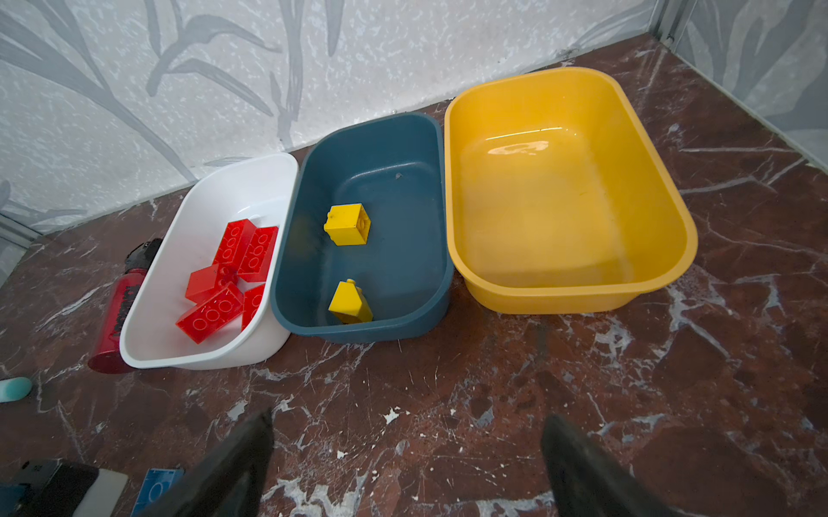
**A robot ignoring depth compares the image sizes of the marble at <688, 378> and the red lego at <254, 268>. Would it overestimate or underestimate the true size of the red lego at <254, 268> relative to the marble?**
underestimate

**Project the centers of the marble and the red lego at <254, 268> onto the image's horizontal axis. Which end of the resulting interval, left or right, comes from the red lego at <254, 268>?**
left

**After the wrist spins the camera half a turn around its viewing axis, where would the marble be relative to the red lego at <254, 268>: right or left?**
left

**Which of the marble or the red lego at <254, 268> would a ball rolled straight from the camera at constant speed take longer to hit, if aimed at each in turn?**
the red lego

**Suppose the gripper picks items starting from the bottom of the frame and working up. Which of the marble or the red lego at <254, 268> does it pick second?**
the red lego

